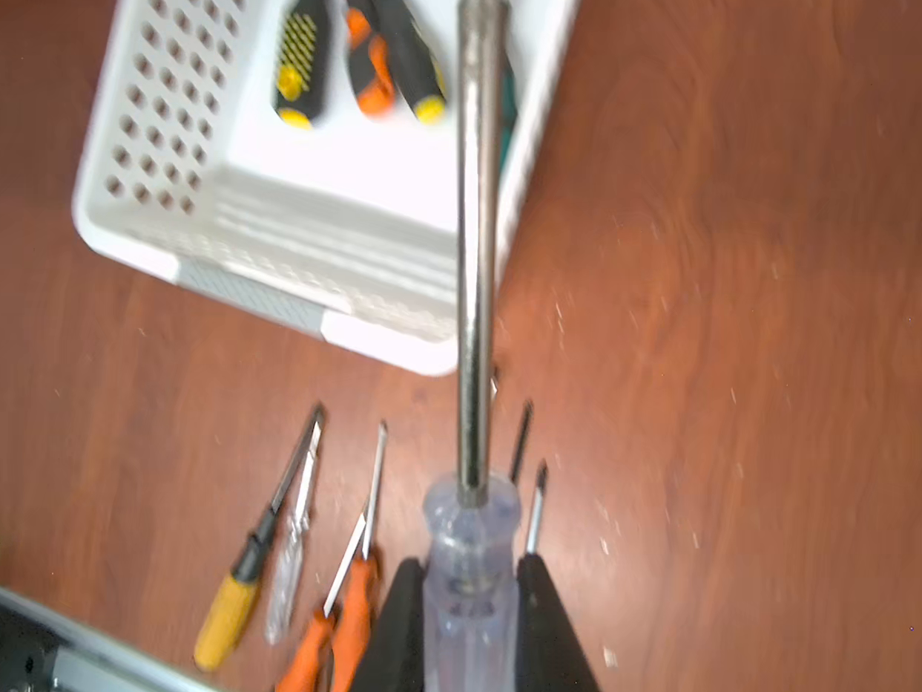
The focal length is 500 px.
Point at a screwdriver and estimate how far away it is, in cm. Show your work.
Location: (234, 602)
Opposite edges: (203, 670), (322, 408)
Apparent size = √((322 − 203)² + (670 − 408)²) = 288 px
True size ≈ 16.6 cm
Distance = focal length × true size / apparent size = 500 × 16.6 / 288 = 28.8 cm
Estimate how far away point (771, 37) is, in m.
0.258
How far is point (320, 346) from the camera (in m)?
0.308
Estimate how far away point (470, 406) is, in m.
0.079
